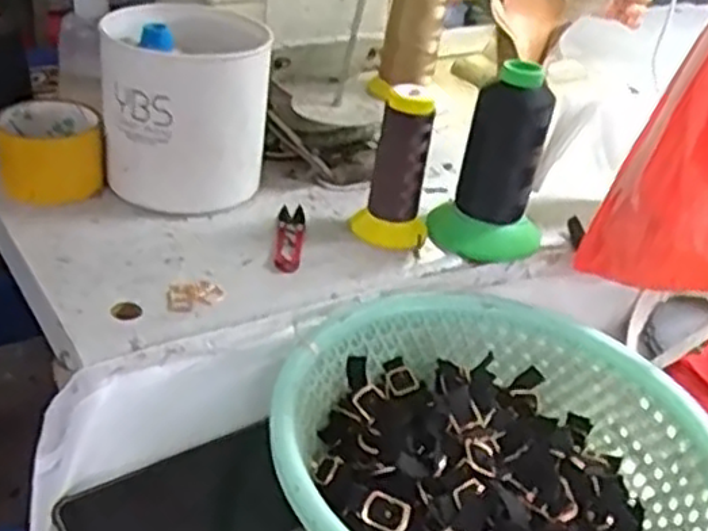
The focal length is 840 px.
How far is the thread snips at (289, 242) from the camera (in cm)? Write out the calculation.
Endpoints: (299, 205), (289, 273)
True size ~ 5.4 cm
Size in pixels = sqrt((299 - 289)**2 + (273 - 205)**2) = 69 px
Distance from the camera = focal length * true size / size in pixels = 840 * 5.4 / 69 = 65.7 cm
